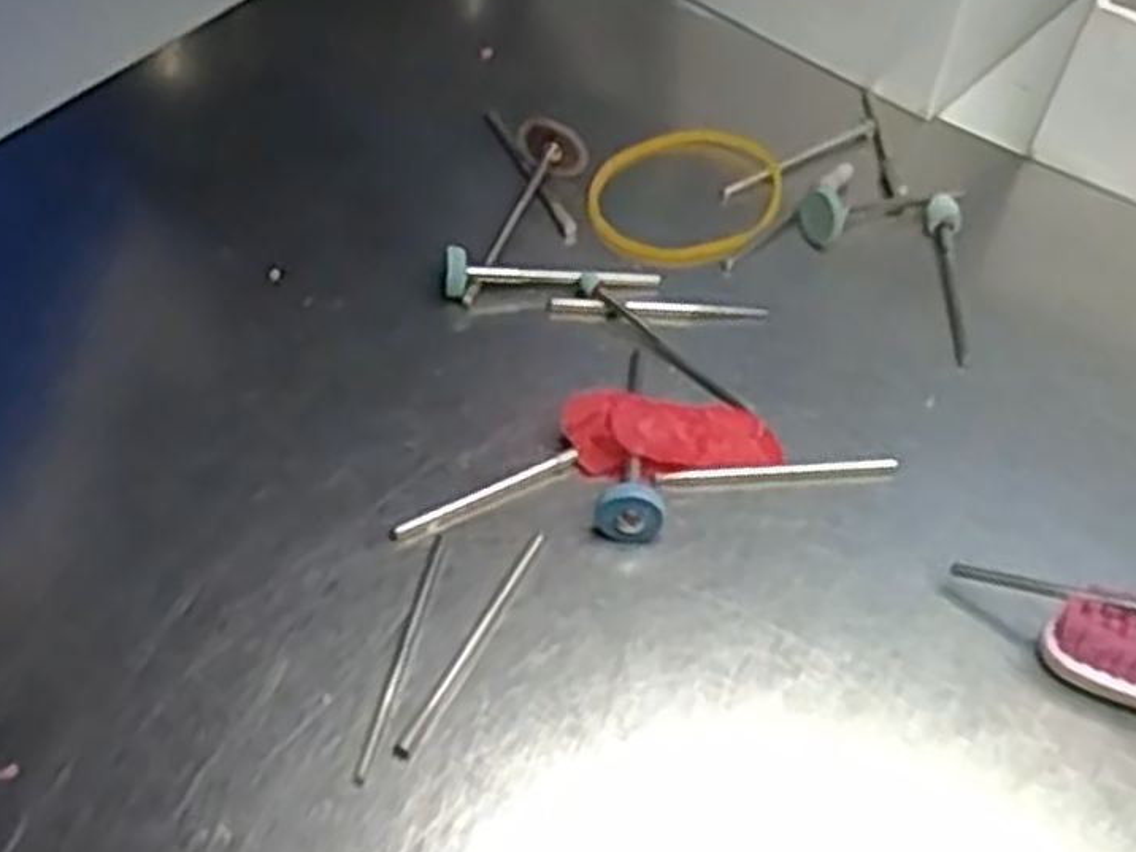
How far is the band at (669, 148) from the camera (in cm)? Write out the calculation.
Endpoints: (584, 198), (783, 198)
Actual size ≈ 4.4 cm
Apparent size = 783 - 584 = 199 px
Focal length ≈ 1230 px
Distance = focal length · actual size / apparent size = 1230 · 4.4 / 199 = 27.2 cm
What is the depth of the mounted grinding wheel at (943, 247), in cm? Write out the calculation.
Endpoints: (946, 192), (956, 366)
Actual size ≈ 3.6 cm
Apparent size = √((956 - 946)² + (366 - 192)²) = 174 px
Distance = focal length · actual size / apparent size = 1230 · 3.6 / 174 = 25.4 cm
